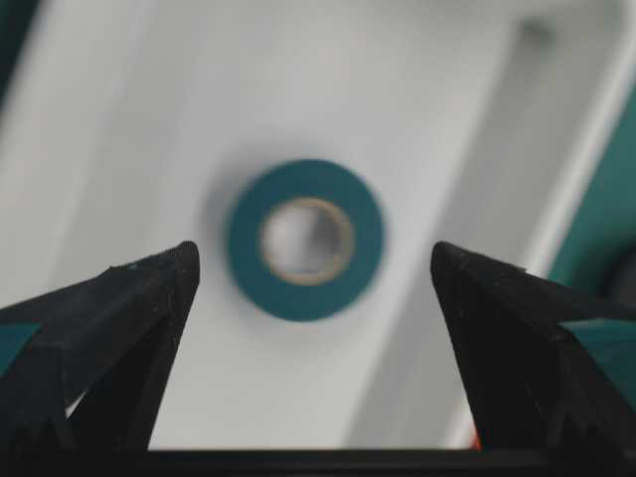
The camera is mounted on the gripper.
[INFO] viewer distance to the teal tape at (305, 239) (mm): 291
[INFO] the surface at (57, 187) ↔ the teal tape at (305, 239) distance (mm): 114
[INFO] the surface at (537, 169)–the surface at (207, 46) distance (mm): 157
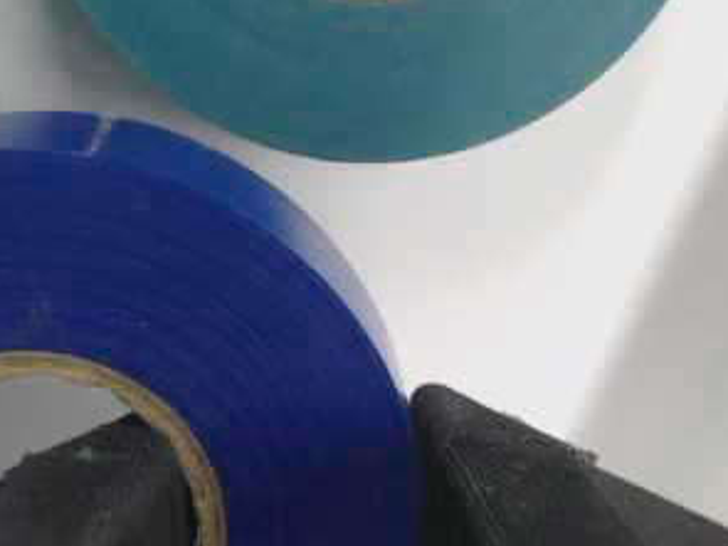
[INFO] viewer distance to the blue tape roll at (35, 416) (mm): 182
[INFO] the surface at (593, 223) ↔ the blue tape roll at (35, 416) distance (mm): 70
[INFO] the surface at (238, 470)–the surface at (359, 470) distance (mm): 11
